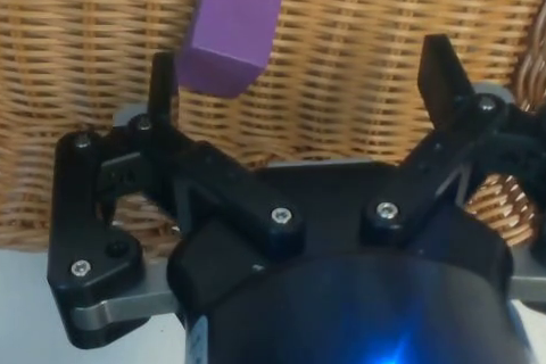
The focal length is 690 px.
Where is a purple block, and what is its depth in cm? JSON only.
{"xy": [229, 44], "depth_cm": 25.7}
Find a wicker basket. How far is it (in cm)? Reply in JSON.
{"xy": [3, 8], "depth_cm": 27.3}
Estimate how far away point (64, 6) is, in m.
0.272
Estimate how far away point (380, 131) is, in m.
0.308
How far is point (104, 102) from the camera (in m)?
0.295
